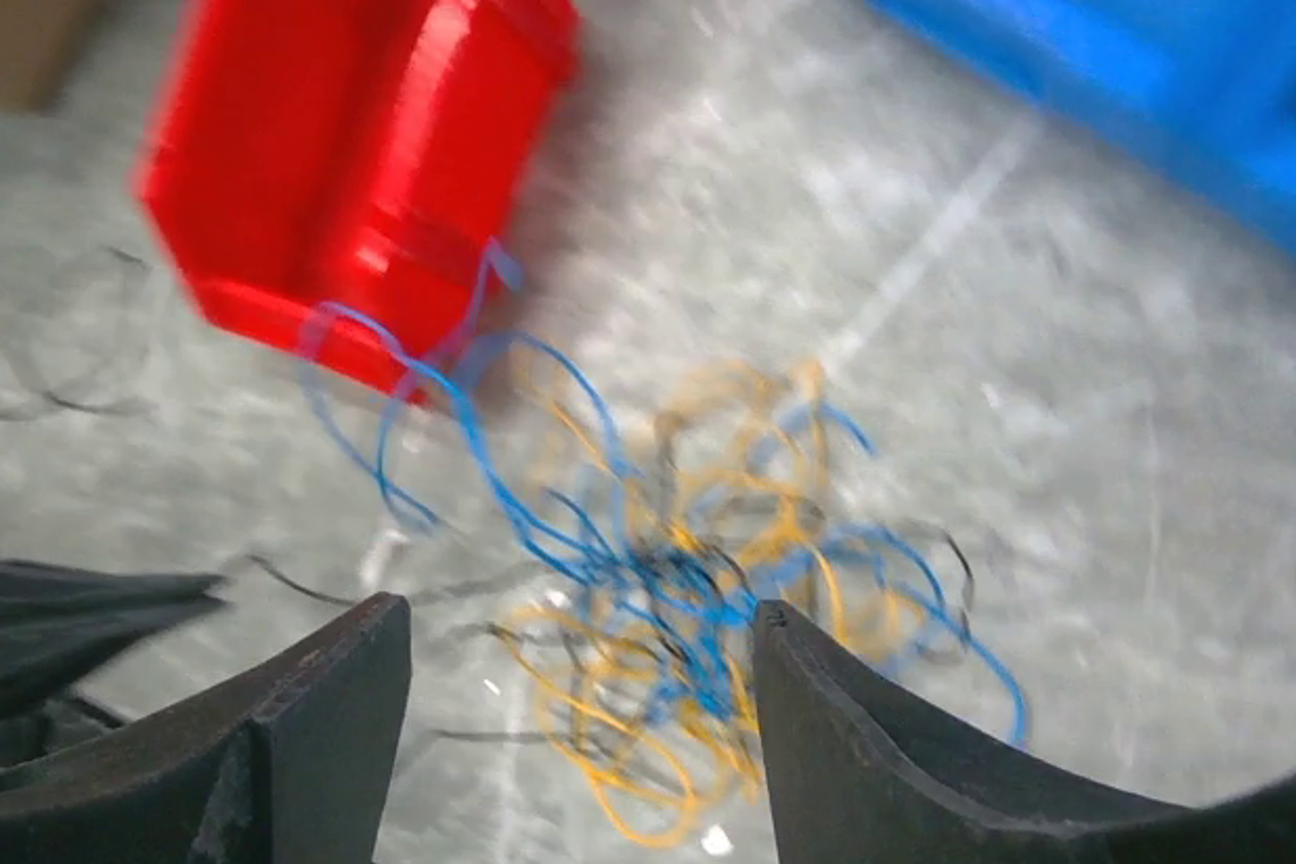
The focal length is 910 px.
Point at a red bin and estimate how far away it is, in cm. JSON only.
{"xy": [351, 116], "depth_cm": 40.4}
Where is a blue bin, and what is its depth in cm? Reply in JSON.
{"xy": [1265, 135], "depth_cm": 22.6}
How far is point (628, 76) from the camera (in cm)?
35.5
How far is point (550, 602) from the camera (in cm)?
35.5
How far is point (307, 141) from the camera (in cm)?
39.1
